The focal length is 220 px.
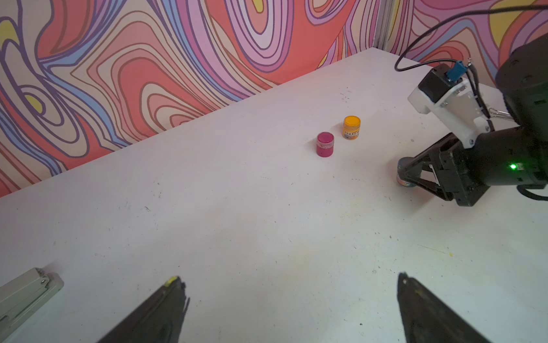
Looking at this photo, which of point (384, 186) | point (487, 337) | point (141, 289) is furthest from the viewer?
point (384, 186)

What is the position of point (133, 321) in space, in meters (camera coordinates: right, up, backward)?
(-0.045, -0.045, -0.075)

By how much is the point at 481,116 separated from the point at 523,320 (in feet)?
0.70

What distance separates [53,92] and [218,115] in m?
0.30

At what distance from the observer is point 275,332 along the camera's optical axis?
0.25 metres

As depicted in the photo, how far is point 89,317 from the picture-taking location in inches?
11.56

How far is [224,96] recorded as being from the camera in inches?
23.19

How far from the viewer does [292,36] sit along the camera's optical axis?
59.8cm

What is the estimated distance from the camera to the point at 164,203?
0.40 m

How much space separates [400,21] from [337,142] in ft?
1.81

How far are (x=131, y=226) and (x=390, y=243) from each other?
1.315ft

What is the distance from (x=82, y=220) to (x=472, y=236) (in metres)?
0.61

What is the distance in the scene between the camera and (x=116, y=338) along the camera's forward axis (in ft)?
0.23

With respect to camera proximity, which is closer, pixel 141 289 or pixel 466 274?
pixel 466 274

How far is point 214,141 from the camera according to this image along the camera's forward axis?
0.49 m

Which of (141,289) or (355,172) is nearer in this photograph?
(141,289)

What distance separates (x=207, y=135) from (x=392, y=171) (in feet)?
1.30

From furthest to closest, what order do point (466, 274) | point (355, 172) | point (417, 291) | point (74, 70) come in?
point (74, 70), point (355, 172), point (466, 274), point (417, 291)

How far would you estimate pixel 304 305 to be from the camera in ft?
0.87

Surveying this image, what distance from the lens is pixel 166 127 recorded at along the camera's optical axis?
554 mm

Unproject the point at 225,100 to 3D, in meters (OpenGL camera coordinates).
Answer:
(-0.128, 0.180, -0.596)

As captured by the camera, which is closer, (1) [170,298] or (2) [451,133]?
(1) [170,298]

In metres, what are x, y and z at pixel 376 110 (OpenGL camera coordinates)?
(0.246, 0.137, -0.499)
